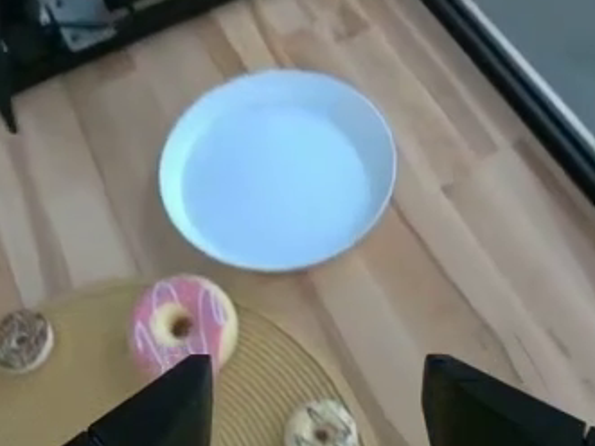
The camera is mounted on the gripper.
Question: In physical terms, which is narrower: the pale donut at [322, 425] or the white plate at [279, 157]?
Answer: The pale donut

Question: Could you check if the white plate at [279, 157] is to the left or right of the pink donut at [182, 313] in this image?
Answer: Right

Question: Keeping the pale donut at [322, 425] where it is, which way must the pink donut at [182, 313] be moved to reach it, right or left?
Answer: Right

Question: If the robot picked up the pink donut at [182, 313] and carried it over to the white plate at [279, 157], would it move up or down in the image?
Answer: Up

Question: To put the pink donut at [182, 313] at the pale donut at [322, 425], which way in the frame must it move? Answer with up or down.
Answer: Down

